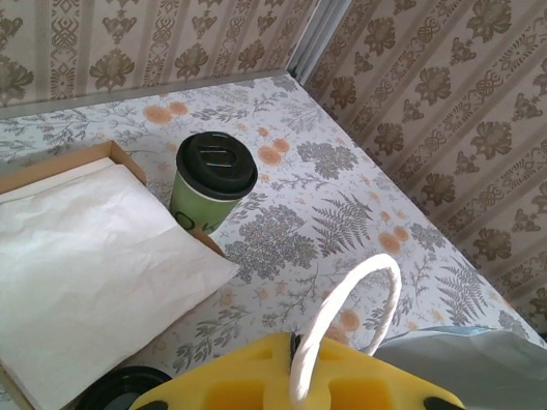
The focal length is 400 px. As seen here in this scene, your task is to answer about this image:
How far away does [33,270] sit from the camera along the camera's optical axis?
1.183ft

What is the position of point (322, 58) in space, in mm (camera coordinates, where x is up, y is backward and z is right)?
(315, -865, 106)

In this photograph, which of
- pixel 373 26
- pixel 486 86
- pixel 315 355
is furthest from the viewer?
pixel 373 26

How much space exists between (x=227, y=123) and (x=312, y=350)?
0.616m

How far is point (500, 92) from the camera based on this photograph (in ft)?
2.112

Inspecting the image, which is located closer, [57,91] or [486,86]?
[57,91]

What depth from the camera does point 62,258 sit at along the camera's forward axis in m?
0.377

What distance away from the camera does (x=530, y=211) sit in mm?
668

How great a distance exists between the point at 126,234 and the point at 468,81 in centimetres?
59.7

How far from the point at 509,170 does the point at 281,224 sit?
413mm

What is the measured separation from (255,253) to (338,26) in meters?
0.537

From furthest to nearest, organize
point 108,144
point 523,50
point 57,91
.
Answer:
point 523,50 → point 57,91 → point 108,144

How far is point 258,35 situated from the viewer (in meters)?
0.747

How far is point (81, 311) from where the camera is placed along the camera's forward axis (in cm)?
35.2

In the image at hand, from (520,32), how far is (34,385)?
0.745 meters

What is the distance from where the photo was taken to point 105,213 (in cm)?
42.4

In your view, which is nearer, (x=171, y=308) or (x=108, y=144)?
(x=171, y=308)

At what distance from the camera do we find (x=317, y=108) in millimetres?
808

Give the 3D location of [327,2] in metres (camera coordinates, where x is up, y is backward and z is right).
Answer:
(0.396, -0.783, 0.107)

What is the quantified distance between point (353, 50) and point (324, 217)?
0.390 meters

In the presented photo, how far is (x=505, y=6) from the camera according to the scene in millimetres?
603

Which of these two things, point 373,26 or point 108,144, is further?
point 373,26

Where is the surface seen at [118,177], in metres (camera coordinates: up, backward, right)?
(0.031, -0.460, -0.174)
